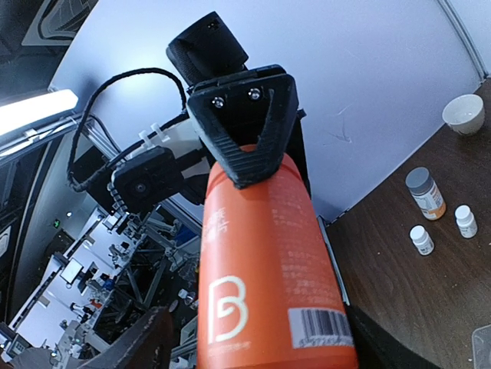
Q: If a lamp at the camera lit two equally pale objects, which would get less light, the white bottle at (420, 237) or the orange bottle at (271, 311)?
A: the white bottle
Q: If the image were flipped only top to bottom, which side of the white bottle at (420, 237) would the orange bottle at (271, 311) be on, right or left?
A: left
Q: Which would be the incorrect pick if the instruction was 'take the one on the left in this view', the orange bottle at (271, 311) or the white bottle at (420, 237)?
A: the white bottle
